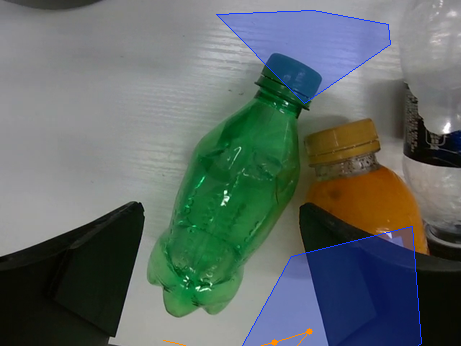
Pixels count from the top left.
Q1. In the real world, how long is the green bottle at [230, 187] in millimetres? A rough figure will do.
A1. 156 mm

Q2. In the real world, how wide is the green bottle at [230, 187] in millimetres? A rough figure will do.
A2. 58 mm

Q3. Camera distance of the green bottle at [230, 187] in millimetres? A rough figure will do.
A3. 145 mm

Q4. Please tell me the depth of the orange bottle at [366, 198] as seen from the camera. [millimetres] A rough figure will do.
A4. 143 mm

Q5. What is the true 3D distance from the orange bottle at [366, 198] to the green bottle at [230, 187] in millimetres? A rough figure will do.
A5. 70 mm

